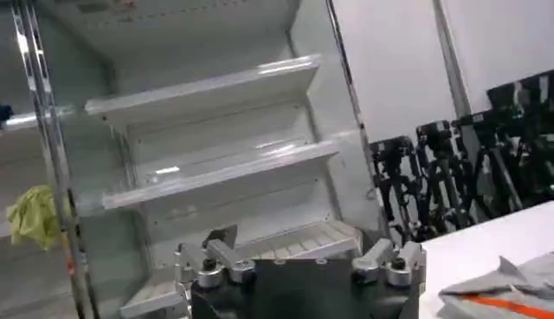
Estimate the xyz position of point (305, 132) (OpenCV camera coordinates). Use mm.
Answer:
(142, -160, 1484)

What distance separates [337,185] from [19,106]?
148.6cm

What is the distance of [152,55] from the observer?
1405mm

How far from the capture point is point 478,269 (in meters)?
0.512

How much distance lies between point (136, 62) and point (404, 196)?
1.400 m

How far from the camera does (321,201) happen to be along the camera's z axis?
144.2 cm

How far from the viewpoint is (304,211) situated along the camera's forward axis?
1.430 m

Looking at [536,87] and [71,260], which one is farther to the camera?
[536,87]

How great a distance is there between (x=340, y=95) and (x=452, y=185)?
27.77 inches

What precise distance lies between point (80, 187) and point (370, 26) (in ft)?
5.649

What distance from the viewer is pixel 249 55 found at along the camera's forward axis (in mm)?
1484

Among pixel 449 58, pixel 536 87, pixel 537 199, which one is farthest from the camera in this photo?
pixel 449 58

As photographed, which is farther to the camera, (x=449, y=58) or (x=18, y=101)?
(x=449, y=58)

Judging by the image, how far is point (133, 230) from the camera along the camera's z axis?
125.7cm

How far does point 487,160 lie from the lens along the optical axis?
1.556 metres

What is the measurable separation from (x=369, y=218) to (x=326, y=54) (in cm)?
64.5

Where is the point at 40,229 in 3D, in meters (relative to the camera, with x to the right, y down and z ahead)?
(-0.760, 0.211, 0.906)

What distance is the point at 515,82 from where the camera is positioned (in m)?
1.687

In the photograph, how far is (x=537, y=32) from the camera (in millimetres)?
1924

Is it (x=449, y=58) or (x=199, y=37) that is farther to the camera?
(x=449, y=58)

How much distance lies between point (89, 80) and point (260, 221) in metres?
0.953

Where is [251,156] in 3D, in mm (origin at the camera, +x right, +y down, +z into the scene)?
(-131, -34, 1433)

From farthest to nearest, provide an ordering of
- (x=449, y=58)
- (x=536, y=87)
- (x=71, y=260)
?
(x=449, y=58) → (x=536, y=87) → (x=71, y=260)
